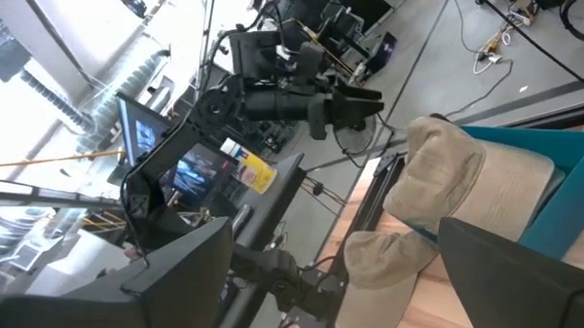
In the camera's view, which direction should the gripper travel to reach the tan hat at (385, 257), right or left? right
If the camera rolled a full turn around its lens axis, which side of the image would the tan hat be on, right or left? right
